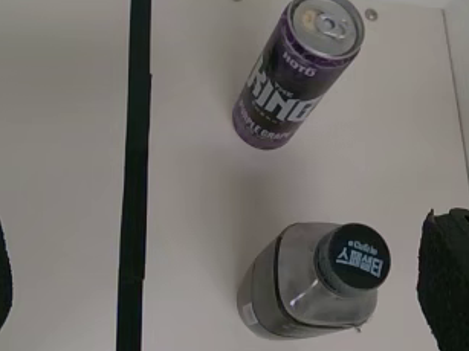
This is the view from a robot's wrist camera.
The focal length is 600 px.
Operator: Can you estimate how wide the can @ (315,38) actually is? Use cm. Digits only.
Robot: 5.4
